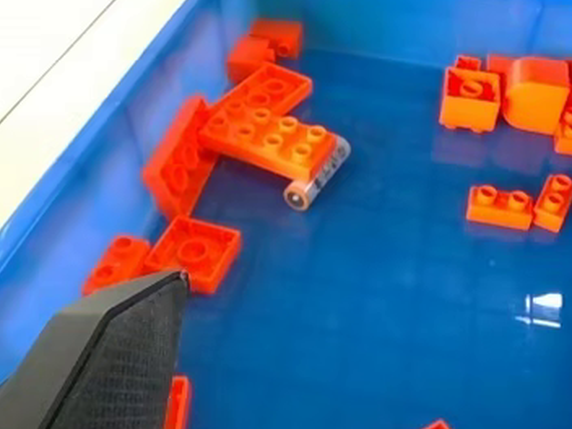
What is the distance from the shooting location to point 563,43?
1.190ft

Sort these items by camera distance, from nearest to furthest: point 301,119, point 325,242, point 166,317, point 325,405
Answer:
point 166,317 < point 325,405 < point 325,242 < point 301,119

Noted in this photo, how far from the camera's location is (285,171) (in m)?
0.296

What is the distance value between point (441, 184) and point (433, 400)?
4.68 inches

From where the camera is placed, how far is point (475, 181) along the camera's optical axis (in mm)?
314

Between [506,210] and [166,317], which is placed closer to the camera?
[166,317]

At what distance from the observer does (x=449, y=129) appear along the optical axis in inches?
13.47

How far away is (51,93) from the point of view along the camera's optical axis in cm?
37.4

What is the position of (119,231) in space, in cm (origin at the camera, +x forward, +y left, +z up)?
(26.5, 6.6, -0.7)

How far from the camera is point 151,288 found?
9.1 centimetres

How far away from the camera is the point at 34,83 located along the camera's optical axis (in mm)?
380

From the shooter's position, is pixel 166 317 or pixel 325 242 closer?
pixel 166 317

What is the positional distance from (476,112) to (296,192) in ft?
0.360

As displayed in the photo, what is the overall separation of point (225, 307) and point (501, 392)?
112 mm

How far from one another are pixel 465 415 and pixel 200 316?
108 mm

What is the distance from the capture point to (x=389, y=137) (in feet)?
1.106

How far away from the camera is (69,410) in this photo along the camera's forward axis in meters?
0.065

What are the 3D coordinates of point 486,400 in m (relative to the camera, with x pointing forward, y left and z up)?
(0.229, -0.074, -0.069)

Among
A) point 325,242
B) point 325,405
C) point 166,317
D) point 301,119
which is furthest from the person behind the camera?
point 301,119

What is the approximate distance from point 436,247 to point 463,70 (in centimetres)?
11.4

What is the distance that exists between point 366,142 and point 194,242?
4.51 inches

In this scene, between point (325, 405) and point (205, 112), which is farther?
point (205, 112)

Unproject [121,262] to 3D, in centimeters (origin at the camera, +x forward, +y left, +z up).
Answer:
(25.3, 6.3, -1.9)
